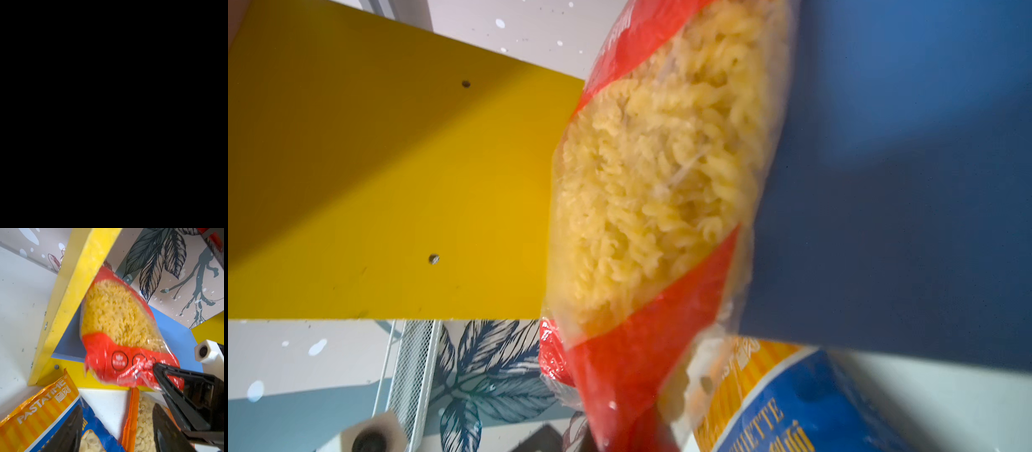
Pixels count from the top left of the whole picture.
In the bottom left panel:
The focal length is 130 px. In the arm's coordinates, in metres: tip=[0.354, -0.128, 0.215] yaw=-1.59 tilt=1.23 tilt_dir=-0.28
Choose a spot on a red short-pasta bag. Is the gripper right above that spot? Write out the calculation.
Red short-pasta bag: pixel (119, 325)
Going straight down, the gripper lands at: (48, 431)
Offset right in the image ≈ 0.010 m
Offset up in the image ≈ 0.092 m
Image right, in the arm's axes = (cos(yaw), sin(yaw)) = (cos(-1.59), sin(-1.59)) = (-0.019, -1.000)
Image up, in the arm's axes = (-sin(yaw), cos(yaw)) = (1.000, -0.019)
Move = offset right * image right + offset up * image up = 0.010 * (-0.019, -1.000) + 0.092 * (1.000, -0.019) = (0.092, -0.012) m
New position = tip + move = (0.354, -0.128) + (0.092, -0.012) = (0.446, -0.140) m
Length of the move = sqrt(0.092^2 + (-0.012)^2) = 0.093 m
Lined up (within 0.02 m)? 0.093 >= 0.02, so no
